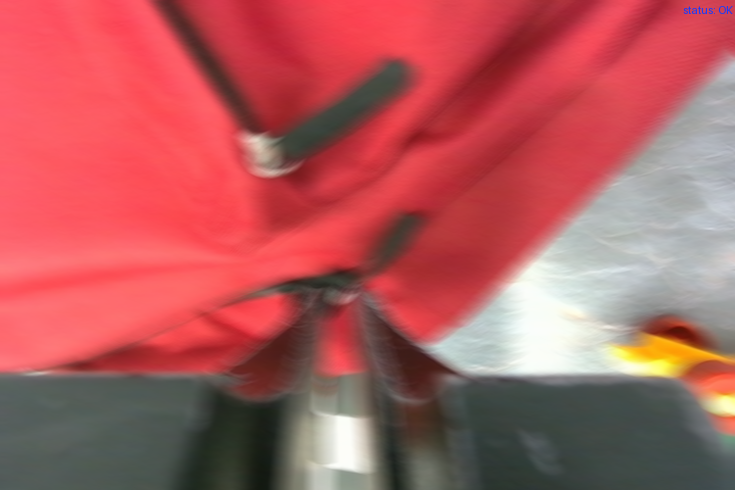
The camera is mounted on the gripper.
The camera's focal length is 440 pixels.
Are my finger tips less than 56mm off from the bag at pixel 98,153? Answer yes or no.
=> No.
